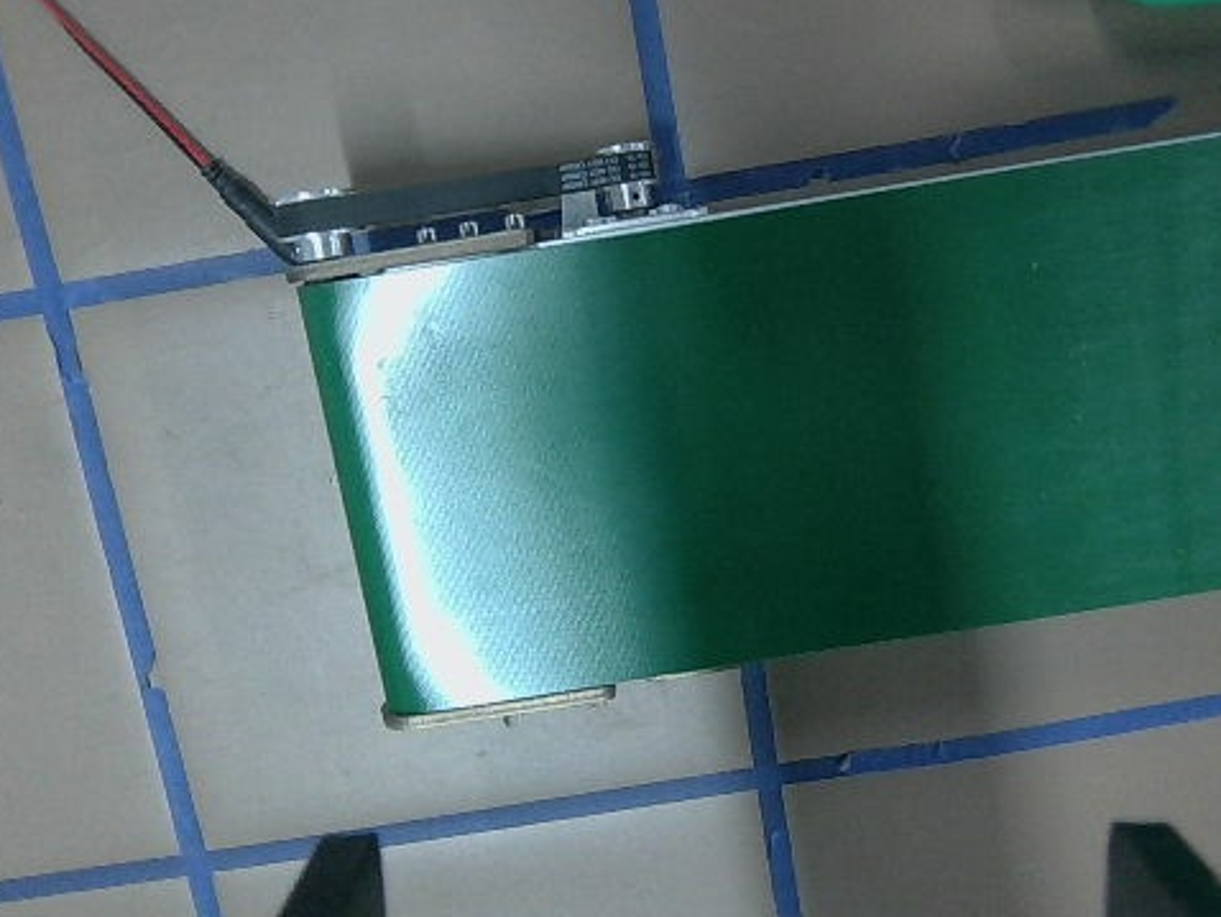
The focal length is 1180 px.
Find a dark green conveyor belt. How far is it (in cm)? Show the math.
Location: (1150, 374)
Edge pixels: (875, 193), (944, 629)
Span in the image = sqrt((944 - 875)^2 + (629 - 193)^2) = 441 px
Physical span: about 14.6 cm
Distance from the camera = focal length * physical span / span in the image = 1180 * 14.6 / 441 = 39.1 cm
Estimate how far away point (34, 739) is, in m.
0.482
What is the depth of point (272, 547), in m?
0.466
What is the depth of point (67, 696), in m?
0.479
